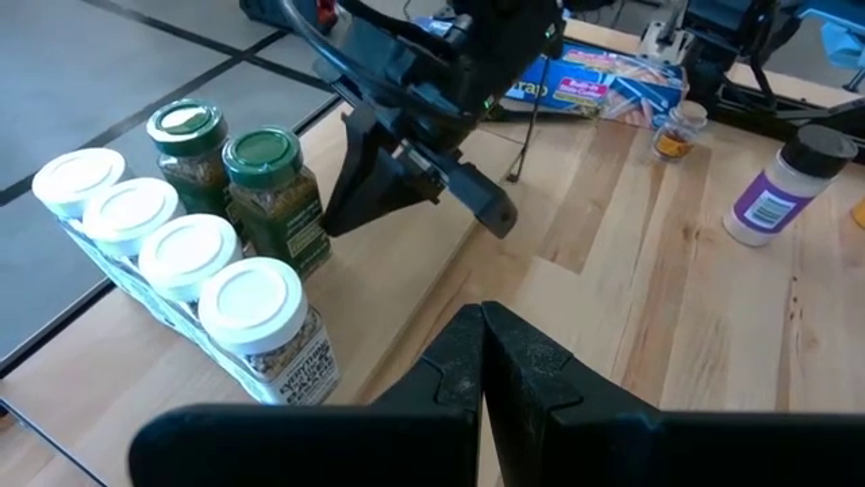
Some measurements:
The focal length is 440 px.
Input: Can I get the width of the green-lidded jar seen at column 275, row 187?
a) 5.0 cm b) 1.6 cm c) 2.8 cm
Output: a) 5.0 cm
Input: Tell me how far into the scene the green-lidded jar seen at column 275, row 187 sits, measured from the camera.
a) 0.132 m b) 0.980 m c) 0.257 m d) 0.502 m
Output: c) 0.257 m
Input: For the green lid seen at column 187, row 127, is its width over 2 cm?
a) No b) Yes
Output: b) Yes
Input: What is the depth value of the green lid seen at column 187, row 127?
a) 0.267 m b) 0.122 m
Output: a) 0.267 m
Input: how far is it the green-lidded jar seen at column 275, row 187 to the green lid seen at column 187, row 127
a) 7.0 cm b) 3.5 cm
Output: a) 7.0 cm
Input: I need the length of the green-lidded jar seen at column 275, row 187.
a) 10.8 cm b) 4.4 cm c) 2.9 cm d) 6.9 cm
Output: a) 10.8 cm
